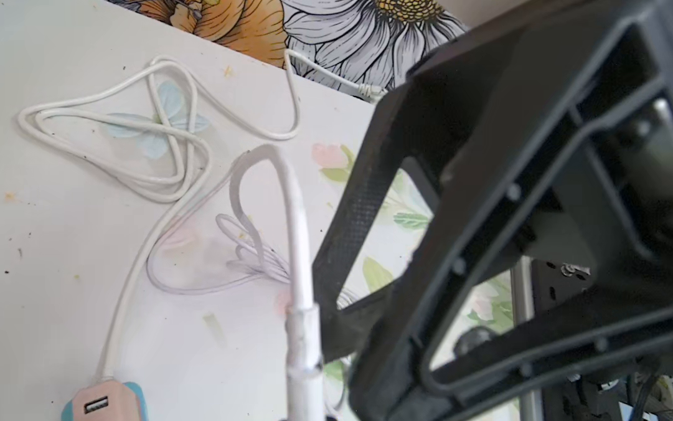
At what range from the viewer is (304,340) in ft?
0.28

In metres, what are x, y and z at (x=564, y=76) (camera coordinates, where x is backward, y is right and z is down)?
(-0.077, 0.040, -0.022)

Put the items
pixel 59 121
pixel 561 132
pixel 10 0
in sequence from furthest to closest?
pixel 10 0, pixel 59 121, pixel 561 132

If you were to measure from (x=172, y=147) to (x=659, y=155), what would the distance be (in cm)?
43.0

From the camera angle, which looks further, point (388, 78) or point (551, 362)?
point (388, 78)

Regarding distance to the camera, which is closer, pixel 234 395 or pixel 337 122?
pixel 234 395

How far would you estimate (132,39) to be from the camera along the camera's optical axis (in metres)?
0.53

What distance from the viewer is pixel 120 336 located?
1.048 ft

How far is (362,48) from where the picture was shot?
59.7 centimetres

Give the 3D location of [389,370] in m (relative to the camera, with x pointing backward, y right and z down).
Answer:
(-0.083, 0.010, 0.029)

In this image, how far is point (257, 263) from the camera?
0.39m

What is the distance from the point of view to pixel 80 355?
30.4cm

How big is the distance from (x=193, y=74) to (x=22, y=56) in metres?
0.19

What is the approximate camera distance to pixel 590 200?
0.299 ft

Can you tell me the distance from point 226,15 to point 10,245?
415mm

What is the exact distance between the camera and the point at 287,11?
0.58m

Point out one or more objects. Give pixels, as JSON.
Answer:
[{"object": "charging cable", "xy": [294, 227]}]
